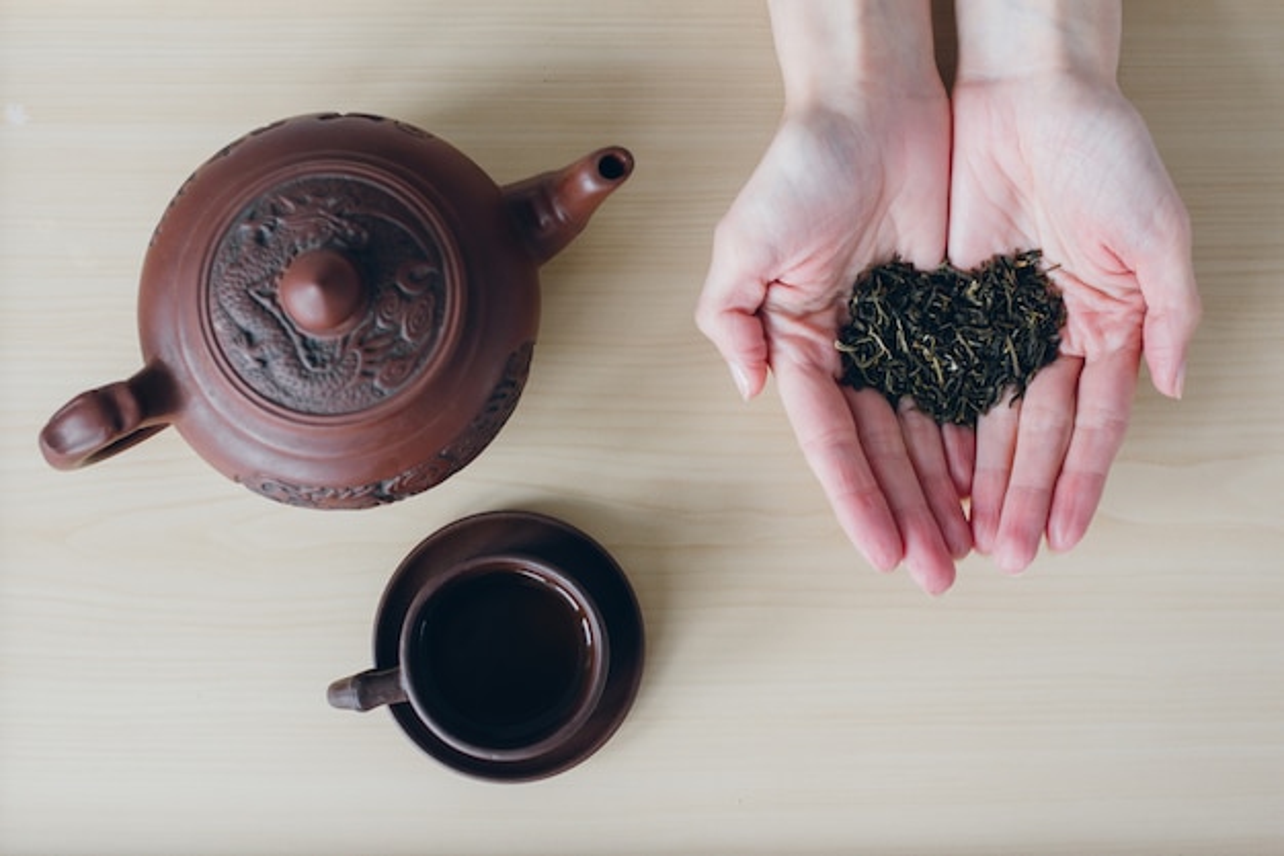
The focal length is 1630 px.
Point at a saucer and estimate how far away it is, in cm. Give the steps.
Pixel: (558, 557)
Edges: (454, 522), (599, 748)
Size in the image = sqrt((599 - 454)^2 + (748 - 522)^2) = 269 px
Real size ≈ 9.0 cm
Distance = focal length * real size / size in the image = 1630 * 9.0 / 269 = 54.5 cm
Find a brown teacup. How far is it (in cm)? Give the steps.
Pixel: (505, 647)
Edges: (329, 692), (636, 610)
Size in the image = sqrt((636 - 329)^2 + (692 - 610)^2) = 318 px
Real size ≈ 10.4 cm
Distance = focal length * real size / size in the image = 1630 * 10.4 / 318 = 53.3 cm
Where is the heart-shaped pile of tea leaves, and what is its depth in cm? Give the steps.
Pixel: (952, 333)
Edges: (837, 347), (1065, 317)
Size in the image = sqrt((1065 - 837)^2 + (347 - 317)^2) = 230 px
Real size ≈ 7.8 cm
Distance = focal length * real size / size in the image = 1630 * 7.8 / 230 = 55.3 cm
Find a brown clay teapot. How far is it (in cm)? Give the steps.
Pixel: (337, 313)
Edges: (42, 448), (632, 165)
Size in the image = sqrt((632 - 42)^2 + (448 - 165)^2) = 654 px
Real size ≈ 19.4 cm
Distance = focal length * real size / size in the image = 1630 * 19.4 / 654 = 48.4 cm
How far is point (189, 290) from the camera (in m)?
0.480
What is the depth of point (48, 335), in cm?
56.1
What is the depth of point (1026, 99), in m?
0.549
